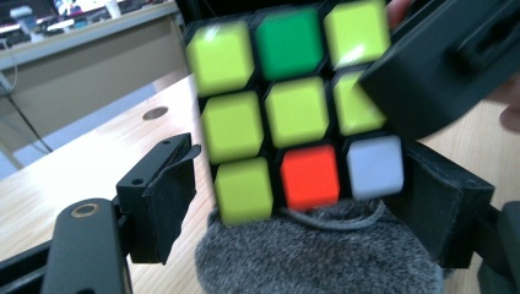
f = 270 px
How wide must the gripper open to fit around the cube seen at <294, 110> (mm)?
The width across the cube seen at <294, 110> works out to 14mm.
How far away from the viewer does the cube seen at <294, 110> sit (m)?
In camera coordinates, the cube seen at <294, 110> has a depth of 0.065m.
